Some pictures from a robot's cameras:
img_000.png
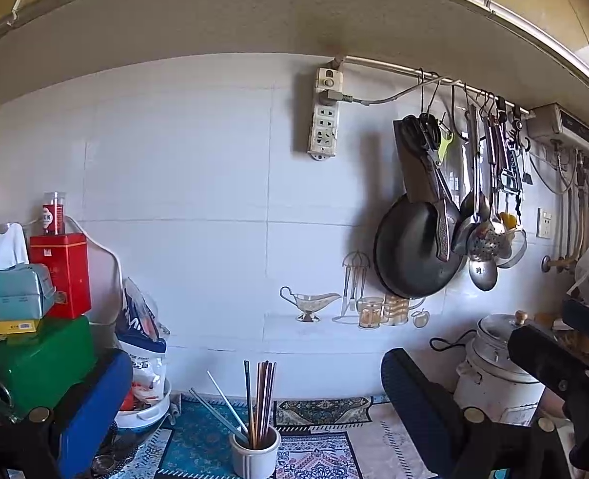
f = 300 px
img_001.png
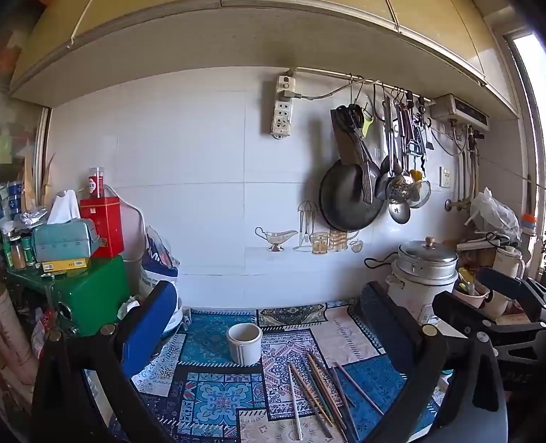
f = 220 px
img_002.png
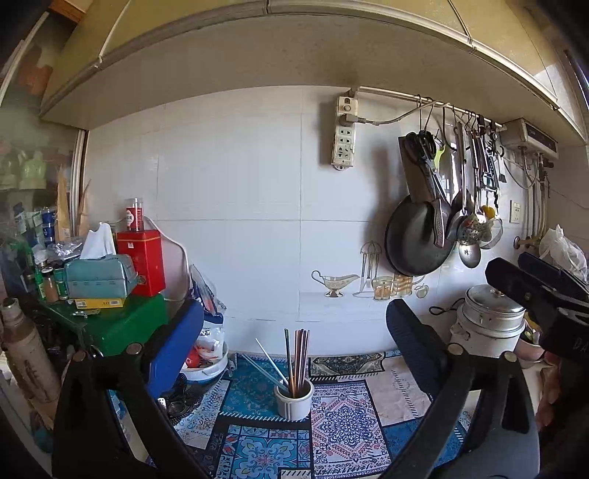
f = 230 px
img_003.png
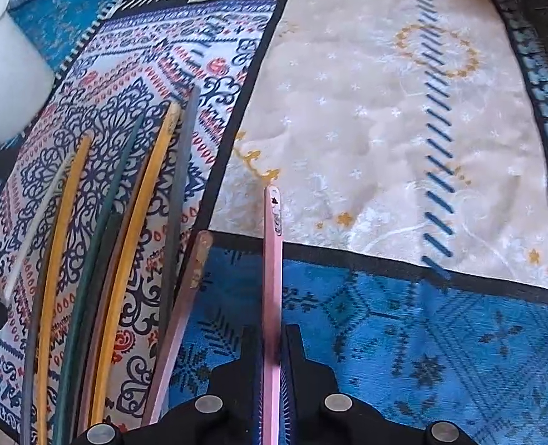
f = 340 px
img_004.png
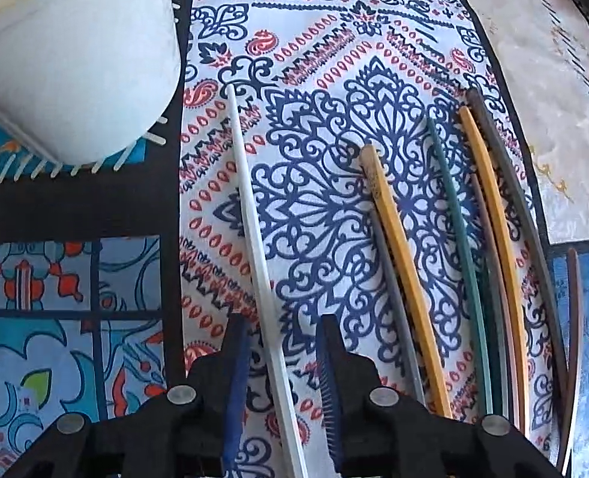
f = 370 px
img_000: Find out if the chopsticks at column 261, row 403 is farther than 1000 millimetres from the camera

No.

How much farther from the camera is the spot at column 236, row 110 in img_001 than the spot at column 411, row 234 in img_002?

94 millimetres.

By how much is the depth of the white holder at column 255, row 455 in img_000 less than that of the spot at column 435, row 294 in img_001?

97 millimetres.

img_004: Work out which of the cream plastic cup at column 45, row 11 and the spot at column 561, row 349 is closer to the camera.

The cream plastic cup at column 45, row 11.

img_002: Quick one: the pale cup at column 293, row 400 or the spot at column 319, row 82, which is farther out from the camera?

The spot at column 319, row 82.

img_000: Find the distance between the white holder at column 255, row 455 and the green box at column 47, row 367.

425 millimetres.

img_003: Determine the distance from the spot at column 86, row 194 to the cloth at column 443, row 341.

191 millimetres.

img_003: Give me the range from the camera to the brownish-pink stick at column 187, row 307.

130 millimetres.

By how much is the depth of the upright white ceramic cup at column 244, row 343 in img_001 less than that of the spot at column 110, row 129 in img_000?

94 millimetres.

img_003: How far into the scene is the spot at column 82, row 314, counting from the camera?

141 millimetres.

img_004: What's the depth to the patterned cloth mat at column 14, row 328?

114 millimetres.

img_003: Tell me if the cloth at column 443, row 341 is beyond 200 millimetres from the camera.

No.

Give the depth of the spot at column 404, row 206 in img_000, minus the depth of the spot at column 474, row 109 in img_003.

415 millimetres.

